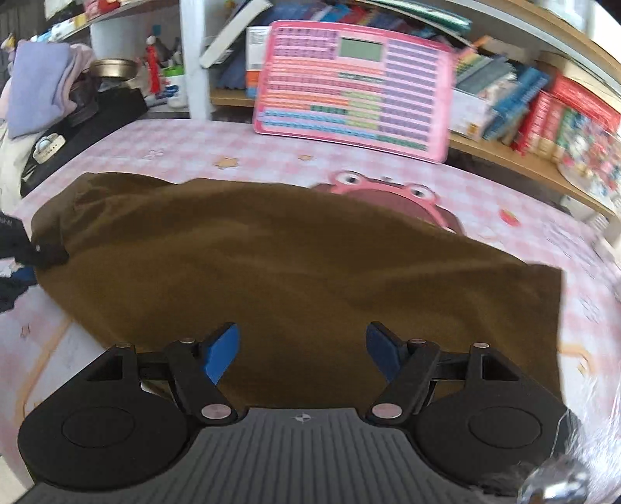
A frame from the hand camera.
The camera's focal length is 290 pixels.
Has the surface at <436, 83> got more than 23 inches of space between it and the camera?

no

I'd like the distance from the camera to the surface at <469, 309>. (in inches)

7.7 inches

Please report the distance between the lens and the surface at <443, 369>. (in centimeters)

7.8 centimeters

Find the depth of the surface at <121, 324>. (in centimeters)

17.2 centimeters

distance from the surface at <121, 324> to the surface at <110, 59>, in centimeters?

70.1 centimeters

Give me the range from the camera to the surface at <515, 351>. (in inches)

6.8 inches

